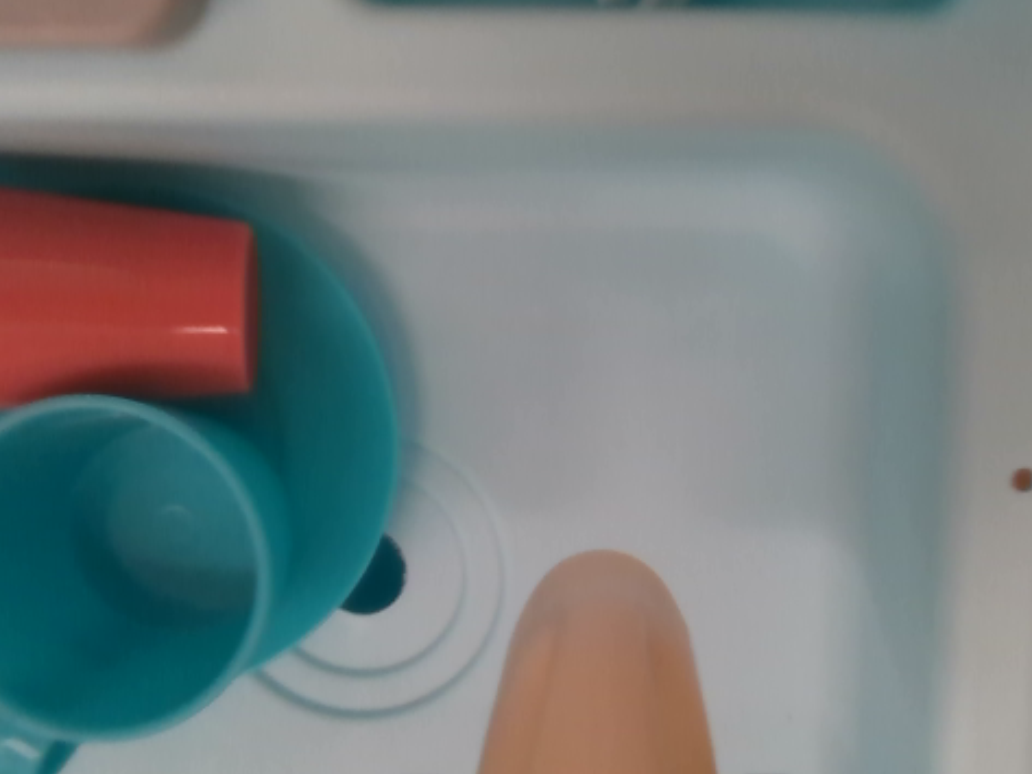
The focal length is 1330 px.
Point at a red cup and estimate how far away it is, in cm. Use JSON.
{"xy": [77, 297], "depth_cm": 22.3}
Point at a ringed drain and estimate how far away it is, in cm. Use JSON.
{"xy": [428, 600], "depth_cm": 27.0}
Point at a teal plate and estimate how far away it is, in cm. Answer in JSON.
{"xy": [337, 404], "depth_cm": 25.5}
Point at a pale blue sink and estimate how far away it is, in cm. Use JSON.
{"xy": [766, 382], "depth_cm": 26.3}
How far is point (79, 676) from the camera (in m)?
0.238
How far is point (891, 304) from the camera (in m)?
0.232
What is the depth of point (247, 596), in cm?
26.3
